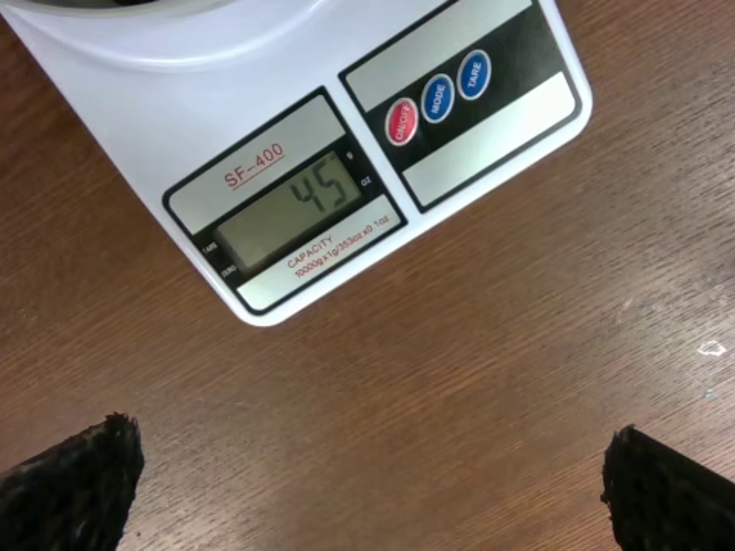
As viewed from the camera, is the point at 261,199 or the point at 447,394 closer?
the point at 261,199

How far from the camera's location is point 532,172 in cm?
19.5

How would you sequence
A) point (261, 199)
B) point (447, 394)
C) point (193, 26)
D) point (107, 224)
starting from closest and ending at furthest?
1. point (193, 26)
2. point (261, 199)
3. point (107, 224)
4. point (447, 394)

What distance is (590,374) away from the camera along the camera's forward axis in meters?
0.216

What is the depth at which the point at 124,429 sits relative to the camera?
0.096 metres

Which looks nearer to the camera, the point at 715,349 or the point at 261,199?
the point at 261,199

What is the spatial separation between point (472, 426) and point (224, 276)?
12.6cm

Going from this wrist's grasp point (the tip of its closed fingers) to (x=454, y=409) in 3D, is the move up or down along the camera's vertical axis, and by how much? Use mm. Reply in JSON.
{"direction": "down", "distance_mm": 25}

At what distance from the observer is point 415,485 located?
0.228 meters

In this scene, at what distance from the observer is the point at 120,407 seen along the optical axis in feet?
0.708

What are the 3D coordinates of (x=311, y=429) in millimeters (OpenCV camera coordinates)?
(-24, 68, 220)

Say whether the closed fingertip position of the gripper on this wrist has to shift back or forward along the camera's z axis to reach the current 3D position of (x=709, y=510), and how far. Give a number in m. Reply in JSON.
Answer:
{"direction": "back", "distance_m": 0.026}

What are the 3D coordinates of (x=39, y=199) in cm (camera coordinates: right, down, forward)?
(-12.7, -2.9, 19.4)

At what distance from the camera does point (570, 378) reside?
21.6cm

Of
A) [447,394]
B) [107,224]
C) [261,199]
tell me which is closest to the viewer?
[261,199]

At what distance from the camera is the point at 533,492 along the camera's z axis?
0.230 meters

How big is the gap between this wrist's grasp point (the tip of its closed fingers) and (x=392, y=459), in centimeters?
13.9

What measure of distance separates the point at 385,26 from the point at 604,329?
15.1 cm

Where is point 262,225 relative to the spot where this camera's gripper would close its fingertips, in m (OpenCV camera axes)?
(-0.039, -0.052, 0.084)

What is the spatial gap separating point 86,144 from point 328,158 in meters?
0.095

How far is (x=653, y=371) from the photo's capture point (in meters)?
0.216

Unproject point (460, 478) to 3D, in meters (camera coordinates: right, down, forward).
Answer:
(0.043, 0.094, 0.227)

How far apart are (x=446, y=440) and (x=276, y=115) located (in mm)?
154

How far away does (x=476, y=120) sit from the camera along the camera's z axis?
172 mm

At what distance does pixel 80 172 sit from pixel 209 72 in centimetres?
7.2

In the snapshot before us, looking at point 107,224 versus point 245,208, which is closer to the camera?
point 245,208

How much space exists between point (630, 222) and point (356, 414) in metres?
0.141
